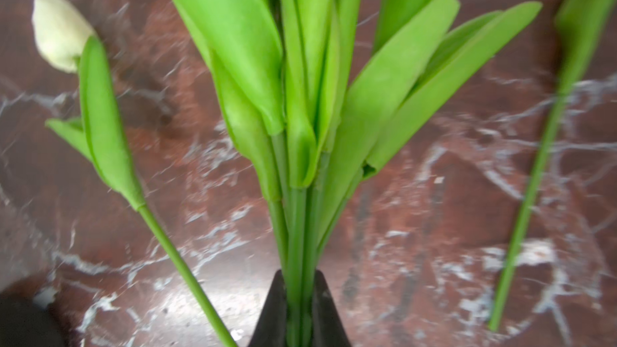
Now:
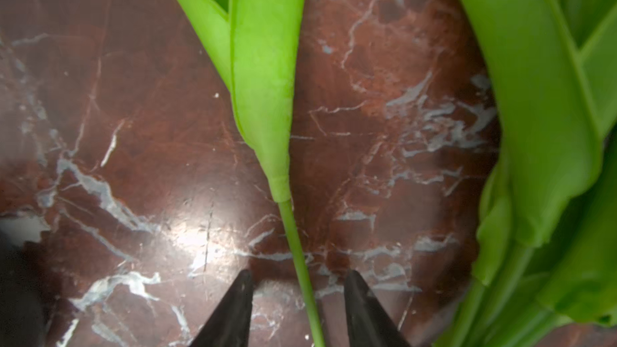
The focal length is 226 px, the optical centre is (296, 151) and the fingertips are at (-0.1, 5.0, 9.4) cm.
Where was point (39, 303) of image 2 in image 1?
[61, 338]
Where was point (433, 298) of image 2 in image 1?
[257, 242]
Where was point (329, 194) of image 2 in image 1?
[177, 212]
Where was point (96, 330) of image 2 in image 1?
[94, 341]
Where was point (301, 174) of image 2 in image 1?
[160, 208]
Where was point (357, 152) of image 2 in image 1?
[181, 185]
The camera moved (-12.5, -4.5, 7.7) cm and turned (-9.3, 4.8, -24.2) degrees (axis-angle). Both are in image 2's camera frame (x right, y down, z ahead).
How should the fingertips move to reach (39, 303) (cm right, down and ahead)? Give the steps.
Match in image 1: (61, 338)
Lens distortion: small, but non-square pixels can throw off triangulation
Depth by eye ~ 9.4 cm
Right of the camera ~ -10.8 cm
Down from the camera ~ 6.0 cm
Offset = (right, down, depth) - fingertips = (-10.8, 6.0, 9.4) - (-0.1, 5.0, 9.4) = (-10.7, 1.0, 0.0) cm
Would the fingertips close on that exact spot? no
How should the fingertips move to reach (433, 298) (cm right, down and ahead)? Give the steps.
Match in image 1: (257, 242)
Lens distortion: small
With the camera's turn undone = (257, 242) rotated by (9.3, -4.8, 24.2) degrees = (214, 177)
Shift in x = 214 - 433 = -219 px
Pixels from centre = 214 - 296 = -82 px
Depth = (focal length * move right - pixels from centre * move ahead) / shift = (226 * (-12.5) - (-82) * 7.7) / (-219) = (-2825 - (-631.4)) / (-219) = -2193.6 / (-219) = 10.0 cm
Right of the camera ~ 6.1 cm
Down from the camera ~ 6.1 cm
Offset = (right, down, depth) - fingertips = (6.1, 6.1, 10.0) - (-0.1, 5.0, 9.4) = (6.2, 1.1, 0.6) cm
Would the fingertips close on that exact spot? no
